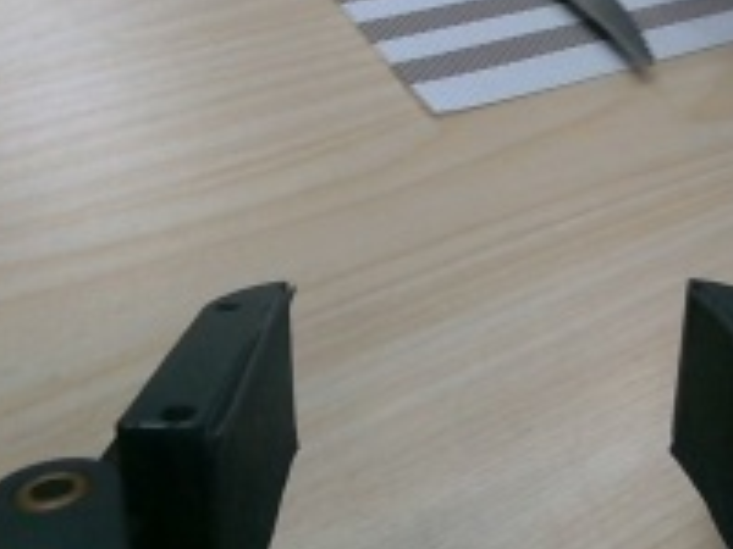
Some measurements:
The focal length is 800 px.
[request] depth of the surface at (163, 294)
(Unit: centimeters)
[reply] 17.0
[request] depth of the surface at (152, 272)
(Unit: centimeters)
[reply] 17.3
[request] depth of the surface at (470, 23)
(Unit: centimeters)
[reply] 24.2
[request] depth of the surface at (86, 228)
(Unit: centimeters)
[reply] 18.1
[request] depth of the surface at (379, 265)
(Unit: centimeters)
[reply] 17.7
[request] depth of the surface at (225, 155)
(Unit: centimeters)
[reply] 19.9
